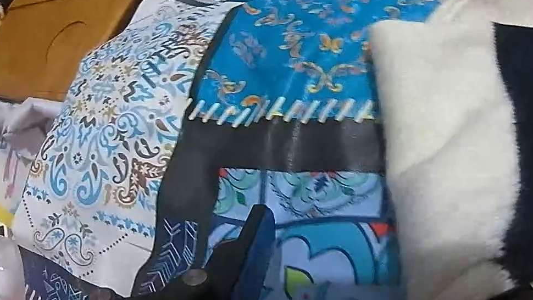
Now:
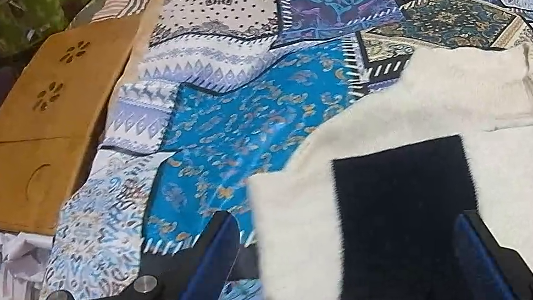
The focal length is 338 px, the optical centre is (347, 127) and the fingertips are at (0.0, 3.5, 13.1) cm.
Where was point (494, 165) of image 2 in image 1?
out of view
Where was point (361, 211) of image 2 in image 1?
out of view
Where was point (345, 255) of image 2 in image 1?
[521, 147]
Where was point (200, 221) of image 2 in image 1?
[287, 78]
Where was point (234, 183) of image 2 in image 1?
[344, 34]
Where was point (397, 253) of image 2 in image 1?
out of view
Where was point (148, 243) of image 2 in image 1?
[197, 107]
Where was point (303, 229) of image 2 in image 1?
[460, 100]
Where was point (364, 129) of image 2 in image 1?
[528, 0]
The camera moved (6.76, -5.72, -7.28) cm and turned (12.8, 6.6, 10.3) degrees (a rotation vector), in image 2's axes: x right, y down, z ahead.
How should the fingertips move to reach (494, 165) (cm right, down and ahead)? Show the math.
In image 1: out of view, so can't triangulate
Depth by eye ≈ 24.6 cm
Right of the camera ≈ 11.5 cm
Down from the camera ≈ 3.0 cm
Offset = (right, down, depth) - fingertips = (11.5, 3.0, 24.6) - (0.0, 3.5, 13.1) = (11.5, -0.5, 11.5) cm
If I closed now, would that point be between the fingertips? no
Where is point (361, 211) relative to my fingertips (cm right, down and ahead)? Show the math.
In image 1: out of view, so can't triangulate
Depth by eye ≈ 23.3 cm
Right of the camera = (x - centre x) × depth / focal length = (361 - 347) × 23.3 / 338 = 1.0 cm
Down from the camera = (y - centre y) × depth / focal length = (211 - 127) × 23.3 / 338 = 5.8 cm
Offset = (right, down, depth) - fingertips = (1.0, 5.8, 23.3) - (0.0, 3.5, 13.1) = (1.0, 2.3, 10.2) cm
If I closed now, would that point be between the fingertips? no
